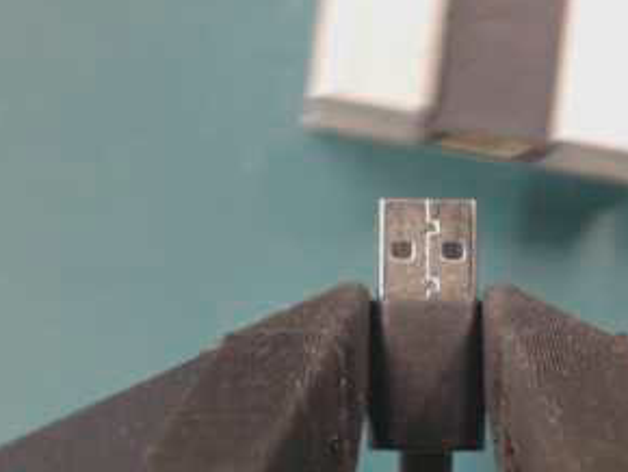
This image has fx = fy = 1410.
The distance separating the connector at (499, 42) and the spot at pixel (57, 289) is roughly 7 cm.
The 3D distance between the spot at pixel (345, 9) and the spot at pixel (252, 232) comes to 3 cm.
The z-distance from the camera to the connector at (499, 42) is 18 cm.
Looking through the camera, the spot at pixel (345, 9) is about 18 cm away.
